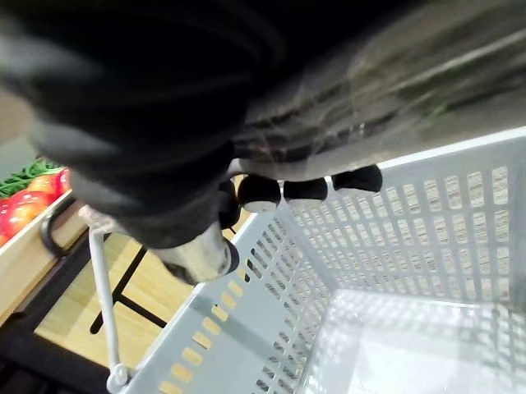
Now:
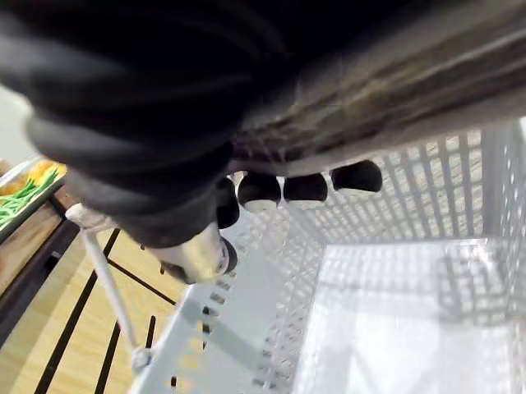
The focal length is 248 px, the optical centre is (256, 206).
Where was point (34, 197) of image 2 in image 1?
hidden
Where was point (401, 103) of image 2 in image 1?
on the gripper
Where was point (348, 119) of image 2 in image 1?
on the gripper
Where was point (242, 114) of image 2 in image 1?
on the gripper
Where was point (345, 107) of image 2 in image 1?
on the gripper
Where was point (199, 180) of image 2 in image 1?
on the gripper
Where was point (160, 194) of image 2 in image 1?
on the gripper
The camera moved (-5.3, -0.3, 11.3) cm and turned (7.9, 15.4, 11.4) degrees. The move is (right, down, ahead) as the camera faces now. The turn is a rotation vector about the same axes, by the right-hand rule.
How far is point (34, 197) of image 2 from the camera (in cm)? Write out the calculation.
Same point in image 1: hidden, so can't triangulate
Estimated depth: about 53.4 cm
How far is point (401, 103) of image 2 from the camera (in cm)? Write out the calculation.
Same point in image 1: it moves with the camera, so can't triangulate
Estimated depth: about 6.1 cm
